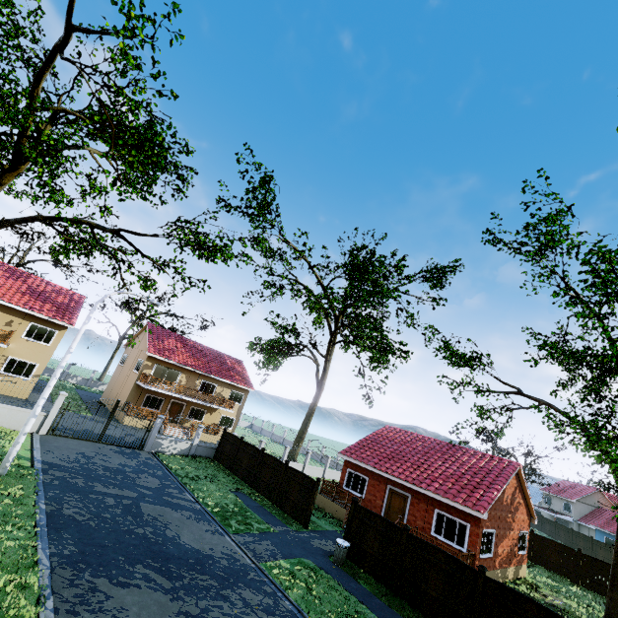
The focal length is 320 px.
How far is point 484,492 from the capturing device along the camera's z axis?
18358mm

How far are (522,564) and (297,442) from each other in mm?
23645

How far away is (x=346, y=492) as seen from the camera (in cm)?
2124

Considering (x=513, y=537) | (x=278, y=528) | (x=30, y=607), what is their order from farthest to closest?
(x=513, y=537) > (x=278, y=528) > (x=30, y=607)

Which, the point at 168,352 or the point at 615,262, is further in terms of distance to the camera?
the point at 168,352

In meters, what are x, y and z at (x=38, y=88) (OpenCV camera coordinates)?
(-11.41, -9.32, 13.46)

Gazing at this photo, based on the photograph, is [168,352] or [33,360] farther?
[168,352]

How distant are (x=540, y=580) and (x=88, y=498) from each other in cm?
2992

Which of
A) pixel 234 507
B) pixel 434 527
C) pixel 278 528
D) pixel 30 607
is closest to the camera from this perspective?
pixel 30 607

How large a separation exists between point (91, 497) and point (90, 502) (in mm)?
515

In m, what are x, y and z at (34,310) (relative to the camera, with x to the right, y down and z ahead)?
(-22.58, 0.18, 26.11)

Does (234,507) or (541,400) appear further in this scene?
(541,400)

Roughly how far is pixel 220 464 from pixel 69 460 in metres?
11.3

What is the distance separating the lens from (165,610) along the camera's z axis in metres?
8.32

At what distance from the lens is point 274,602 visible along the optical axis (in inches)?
402

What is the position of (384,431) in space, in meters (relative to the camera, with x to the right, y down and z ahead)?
(6.62, 10.68, 27.38)

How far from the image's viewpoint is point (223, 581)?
10.4m

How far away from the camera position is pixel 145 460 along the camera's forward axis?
2036 centimetres

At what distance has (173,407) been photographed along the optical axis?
1332 inches

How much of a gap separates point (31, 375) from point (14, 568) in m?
24.3

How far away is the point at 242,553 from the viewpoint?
1274 cm

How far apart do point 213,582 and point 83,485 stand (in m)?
7.94

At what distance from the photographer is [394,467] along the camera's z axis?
851 inches
